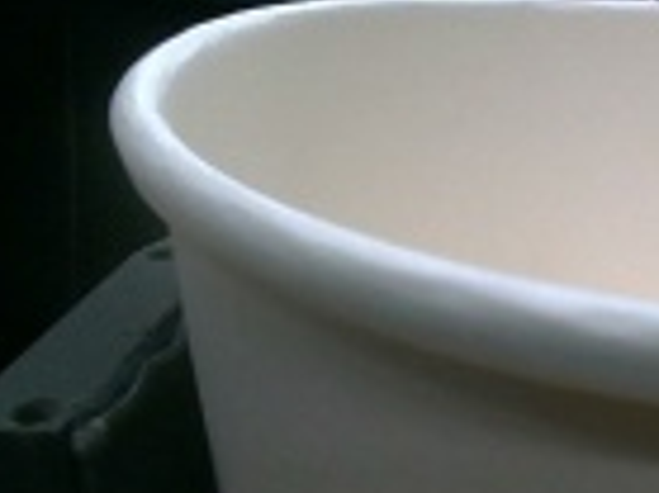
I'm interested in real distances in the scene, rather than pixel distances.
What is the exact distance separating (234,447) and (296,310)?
0.015 meters

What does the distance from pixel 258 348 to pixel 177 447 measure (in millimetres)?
23

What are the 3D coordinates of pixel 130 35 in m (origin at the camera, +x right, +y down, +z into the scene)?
(-0.248, -0.276, 1.436)

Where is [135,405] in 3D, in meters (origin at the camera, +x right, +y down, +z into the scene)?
(-0.012, 0.010, 0.073)

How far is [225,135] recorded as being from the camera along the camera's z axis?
79 mm

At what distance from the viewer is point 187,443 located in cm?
7.9

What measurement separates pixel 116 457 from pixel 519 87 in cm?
5.0

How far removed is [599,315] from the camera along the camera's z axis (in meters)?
0.043

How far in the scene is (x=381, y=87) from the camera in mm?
92

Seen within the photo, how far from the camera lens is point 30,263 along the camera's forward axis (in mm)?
1570

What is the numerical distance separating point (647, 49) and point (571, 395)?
6.1cm

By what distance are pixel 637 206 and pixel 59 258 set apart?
1.507m

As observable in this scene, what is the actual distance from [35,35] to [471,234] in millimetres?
1433

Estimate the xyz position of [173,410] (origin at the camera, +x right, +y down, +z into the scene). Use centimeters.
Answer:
(-1.0, 1.1, 7.7)

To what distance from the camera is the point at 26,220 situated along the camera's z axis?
1549 mm

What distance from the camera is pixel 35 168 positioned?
1522 mm

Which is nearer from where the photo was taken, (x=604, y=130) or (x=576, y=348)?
(x=576, y=348)

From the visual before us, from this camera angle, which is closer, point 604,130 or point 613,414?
point 613,414

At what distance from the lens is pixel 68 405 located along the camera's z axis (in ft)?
0.230

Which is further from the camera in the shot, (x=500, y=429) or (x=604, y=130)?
(x=604, y=130)

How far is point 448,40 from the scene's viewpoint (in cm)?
9.4
